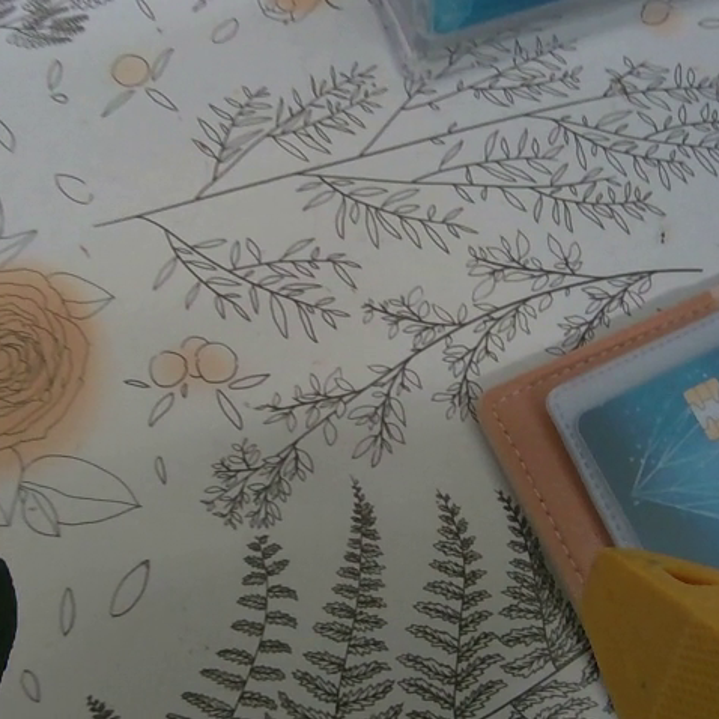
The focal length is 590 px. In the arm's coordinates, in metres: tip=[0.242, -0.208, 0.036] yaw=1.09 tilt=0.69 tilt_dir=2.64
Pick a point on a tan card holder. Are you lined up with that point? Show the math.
Tan card holder: pixel (512, 414)
Going straight down, the gripper lands at: (294, 565)
Gap right in the image ≈ 0.047 m
Gap up in the image ≈ 0.030 m
Image right, in the arm's axes = (cos(yaw), sin(yaw)) = (cos(1.09), sin(1.09)) = (0.462, 0.887)
Image up, in the arm's axes = (-sin(yaw), cos(yaw)) = (-0.887, 0.462)
Move = gap right × image right + gap up × image up = 0.047 × (0.462, 0.887) + 0.030 × (-0.887, 0.462) = (-0.005, 0.056) m
New position = tip + move = (0.242, -0.208) + (-0.005, 0.056) = (0.237, -0.152) m
Distance to move = √((-0.005)² + 0.056²) = 0.056 m
Lined up (within 0.02 m)? 0.056 ≥ 0.02, so no
